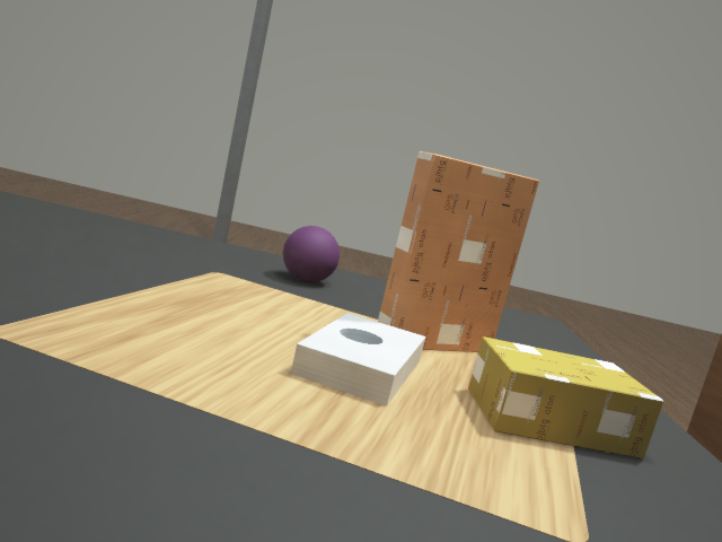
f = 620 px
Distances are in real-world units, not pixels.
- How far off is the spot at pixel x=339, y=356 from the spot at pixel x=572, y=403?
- 161 mm.
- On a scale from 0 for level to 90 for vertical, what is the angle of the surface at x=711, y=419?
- 90 degrees.
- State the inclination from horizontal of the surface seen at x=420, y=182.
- 90 degrees.
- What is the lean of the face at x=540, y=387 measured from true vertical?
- 0 degrees.
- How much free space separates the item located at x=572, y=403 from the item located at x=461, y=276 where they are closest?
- 83 mm.
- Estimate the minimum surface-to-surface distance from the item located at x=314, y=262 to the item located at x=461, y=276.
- 155 mm.
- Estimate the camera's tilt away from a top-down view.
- 79 degrees.
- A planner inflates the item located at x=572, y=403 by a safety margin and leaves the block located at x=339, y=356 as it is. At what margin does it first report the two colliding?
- 46 mm.
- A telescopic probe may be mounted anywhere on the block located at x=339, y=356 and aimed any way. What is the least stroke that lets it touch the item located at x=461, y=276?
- 8 mm.
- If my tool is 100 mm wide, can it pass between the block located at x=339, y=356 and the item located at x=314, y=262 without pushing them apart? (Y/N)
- Y.
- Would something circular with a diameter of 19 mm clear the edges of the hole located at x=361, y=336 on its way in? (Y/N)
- Y.
